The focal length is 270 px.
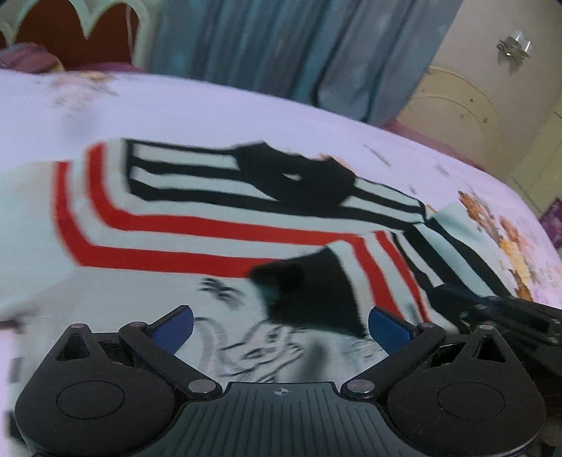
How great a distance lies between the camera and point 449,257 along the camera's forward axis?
27.7 cm

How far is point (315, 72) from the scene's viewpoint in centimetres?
128.5

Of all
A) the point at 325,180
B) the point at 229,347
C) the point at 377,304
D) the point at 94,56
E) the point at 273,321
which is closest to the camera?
the point at 229,347

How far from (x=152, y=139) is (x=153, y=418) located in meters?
0.271

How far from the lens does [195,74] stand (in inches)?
47.93

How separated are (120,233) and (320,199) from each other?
0.188 m

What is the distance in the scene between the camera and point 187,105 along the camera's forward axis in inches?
13.25

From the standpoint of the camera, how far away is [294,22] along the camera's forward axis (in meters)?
1.103

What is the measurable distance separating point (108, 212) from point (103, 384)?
15.5 centimetres

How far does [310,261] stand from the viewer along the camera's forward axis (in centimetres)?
20.8

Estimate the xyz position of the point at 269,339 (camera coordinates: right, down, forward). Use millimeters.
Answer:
(-7, 66, 152)

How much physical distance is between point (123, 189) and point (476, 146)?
2458mm

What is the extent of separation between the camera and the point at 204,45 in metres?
1.119

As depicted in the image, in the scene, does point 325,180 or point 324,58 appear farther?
point 324,58

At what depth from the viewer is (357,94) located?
1.379 metres

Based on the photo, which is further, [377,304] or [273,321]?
[377,304]

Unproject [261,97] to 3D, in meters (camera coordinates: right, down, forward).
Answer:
(-0.035, -0.238, 0.447)

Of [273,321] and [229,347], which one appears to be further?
[273,321]

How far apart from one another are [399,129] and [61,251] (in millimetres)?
1779

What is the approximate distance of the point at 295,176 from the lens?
0.930 feet

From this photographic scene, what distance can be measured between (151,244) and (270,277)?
8.6 cm

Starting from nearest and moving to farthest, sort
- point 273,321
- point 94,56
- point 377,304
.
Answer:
point 273,321
point 377,304
point 94,56

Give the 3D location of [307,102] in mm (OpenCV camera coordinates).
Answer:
(145, -714, 1401)
